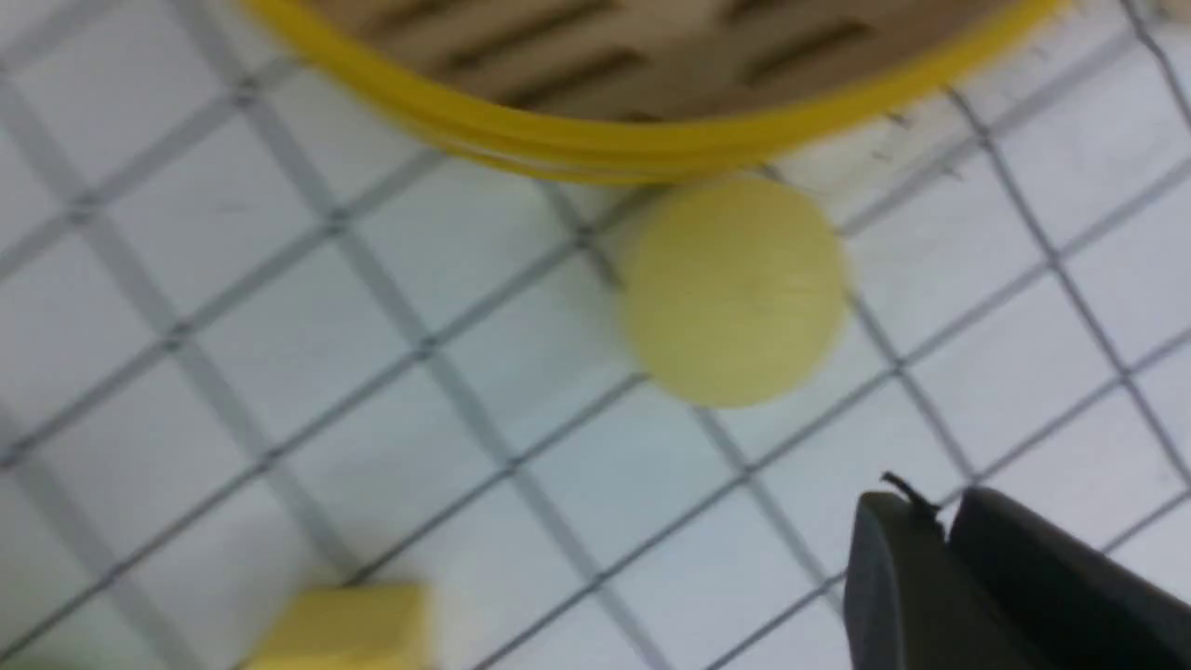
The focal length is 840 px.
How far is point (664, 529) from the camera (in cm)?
23.3
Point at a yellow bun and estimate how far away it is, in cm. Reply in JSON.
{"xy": [733, 273], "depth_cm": 20.3}
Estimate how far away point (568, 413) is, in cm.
22.9
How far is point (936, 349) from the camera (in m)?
0.23
